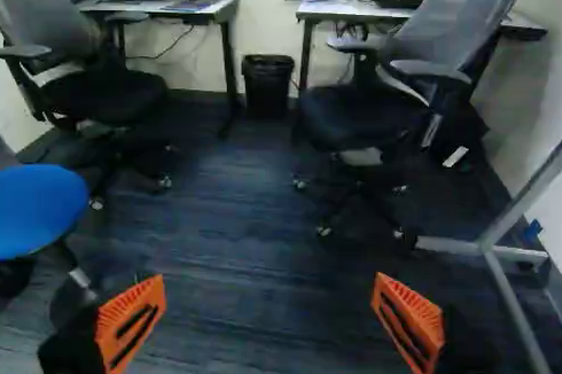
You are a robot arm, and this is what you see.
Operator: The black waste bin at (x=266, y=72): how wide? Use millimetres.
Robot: 313 mm
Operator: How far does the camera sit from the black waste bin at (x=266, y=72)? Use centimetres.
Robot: 190.9 cm
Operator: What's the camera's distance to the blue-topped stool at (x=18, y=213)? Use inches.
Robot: 27.3 in
